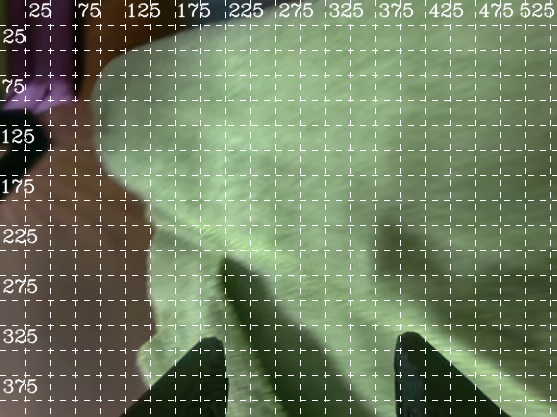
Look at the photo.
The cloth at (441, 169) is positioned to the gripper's right.
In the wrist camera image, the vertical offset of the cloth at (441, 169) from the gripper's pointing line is 3.6 cm up.
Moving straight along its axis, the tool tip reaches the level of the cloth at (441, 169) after 2.7 cm.
